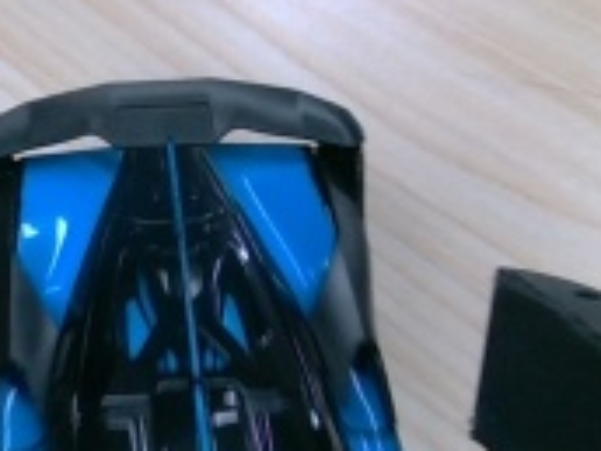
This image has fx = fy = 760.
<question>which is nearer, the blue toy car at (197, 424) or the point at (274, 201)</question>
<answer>the blue toy car at (197, 424)</answer>
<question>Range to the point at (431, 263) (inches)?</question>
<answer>6.6 in</answer>
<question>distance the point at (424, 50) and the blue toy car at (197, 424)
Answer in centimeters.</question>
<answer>13.2 cm</answer>
